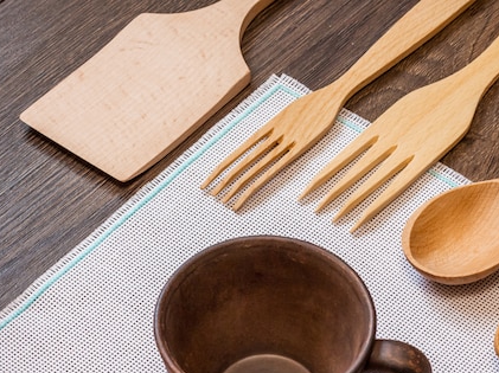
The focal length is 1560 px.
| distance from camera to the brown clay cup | 71 cm |
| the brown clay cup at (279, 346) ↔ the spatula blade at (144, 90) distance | 19 cm |
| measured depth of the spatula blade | 83 cm |
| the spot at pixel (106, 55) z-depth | 85 cm |
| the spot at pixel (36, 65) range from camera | 85 cm |
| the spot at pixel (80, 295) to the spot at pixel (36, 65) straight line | 17 cm |
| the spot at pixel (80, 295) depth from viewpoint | 74 cm |
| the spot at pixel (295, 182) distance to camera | 79 cm |
